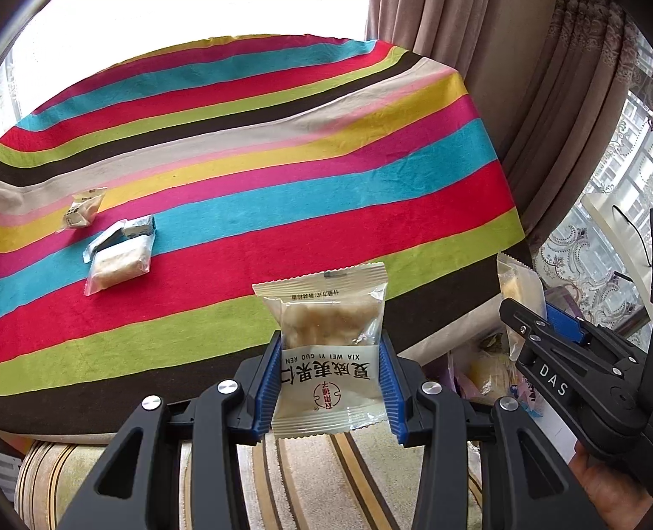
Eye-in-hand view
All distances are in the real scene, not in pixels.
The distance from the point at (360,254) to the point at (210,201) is 17.3cm.
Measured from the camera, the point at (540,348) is 8.6cm away.
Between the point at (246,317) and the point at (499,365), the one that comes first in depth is the point at (246,317).
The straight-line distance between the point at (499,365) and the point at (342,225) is 28.1cm.
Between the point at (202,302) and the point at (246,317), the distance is 4.1cm.
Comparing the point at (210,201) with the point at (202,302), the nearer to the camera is the point at (202,302).
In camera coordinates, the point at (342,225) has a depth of 26.3cm.
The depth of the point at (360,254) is 24.4cm.
